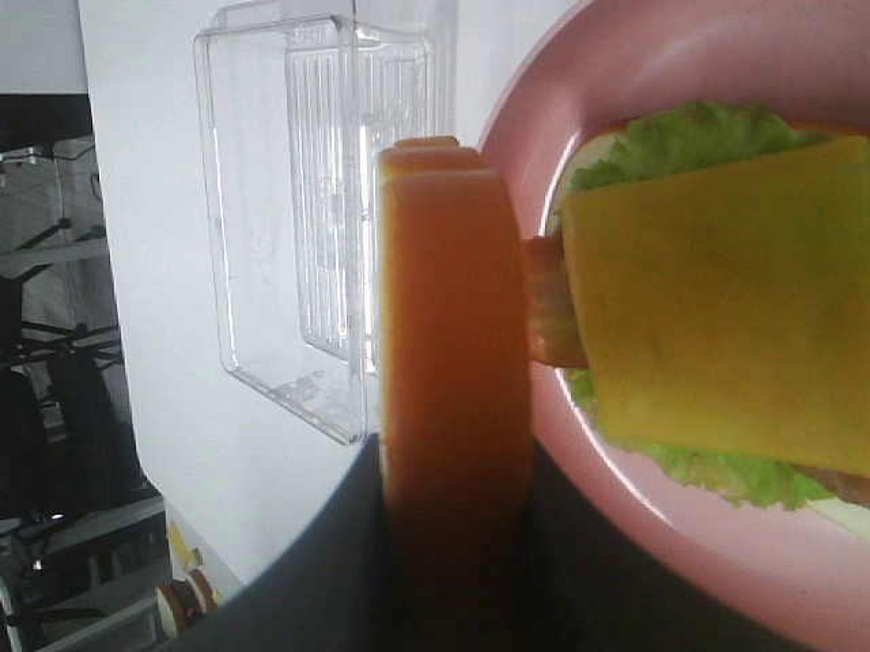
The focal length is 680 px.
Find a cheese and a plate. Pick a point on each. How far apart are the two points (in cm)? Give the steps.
Cheese: pixel (721, 279), depth ≈ 18.3 cm
Plate: pixel (620, 60), depth ≈ 21.9 cm
Difference in the image plane ≈ 7.3 cm
Depth difference = 21.9 − 18.3 = 3.6 cm
Total distance = √(difference in the image plane² + depth difference²) = √(7.3² + 3.6²) = 8.1 cm
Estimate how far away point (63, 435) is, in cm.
253.5
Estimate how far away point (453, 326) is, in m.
0.083
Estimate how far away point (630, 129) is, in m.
0.206
